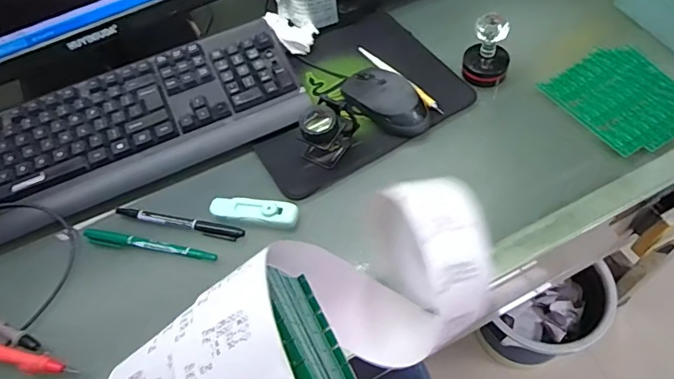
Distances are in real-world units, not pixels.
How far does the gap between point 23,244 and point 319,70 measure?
374 millimetres

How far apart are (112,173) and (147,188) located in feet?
0.133

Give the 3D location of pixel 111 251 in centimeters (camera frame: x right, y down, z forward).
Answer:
(-22.3, 6.3, 48.5)

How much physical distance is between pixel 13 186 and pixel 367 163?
0.365 metres

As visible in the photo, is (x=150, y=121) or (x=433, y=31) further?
(x=433, y=31)

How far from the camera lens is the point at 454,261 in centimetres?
31.9

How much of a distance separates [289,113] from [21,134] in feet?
0.962

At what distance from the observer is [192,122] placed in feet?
1.749

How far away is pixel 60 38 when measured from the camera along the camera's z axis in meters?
0.557

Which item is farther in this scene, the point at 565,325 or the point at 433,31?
the point at 565,325

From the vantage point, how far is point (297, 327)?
0.267 meters

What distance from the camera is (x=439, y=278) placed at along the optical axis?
1.026 ft

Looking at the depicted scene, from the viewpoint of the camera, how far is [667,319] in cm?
106.1

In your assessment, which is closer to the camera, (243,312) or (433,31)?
(243,312)

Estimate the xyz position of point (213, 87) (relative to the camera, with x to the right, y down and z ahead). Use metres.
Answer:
(-0.141, -0.116, 0.553)

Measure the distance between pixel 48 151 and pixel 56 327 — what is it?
189mm

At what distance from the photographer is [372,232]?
1.345 feet

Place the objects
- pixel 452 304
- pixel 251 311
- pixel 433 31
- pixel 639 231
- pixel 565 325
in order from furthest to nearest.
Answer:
pixel 565 325 → pixel 433 31 → pixel 639 231 → pixel 452 304 → pixel 251 311

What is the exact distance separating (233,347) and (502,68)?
0.442 meters

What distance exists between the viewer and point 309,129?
0.477 m

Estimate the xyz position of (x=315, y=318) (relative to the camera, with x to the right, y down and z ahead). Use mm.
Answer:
(-13, 84, 307)

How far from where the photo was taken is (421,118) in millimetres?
506

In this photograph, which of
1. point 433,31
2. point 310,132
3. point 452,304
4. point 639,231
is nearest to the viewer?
point 452,304
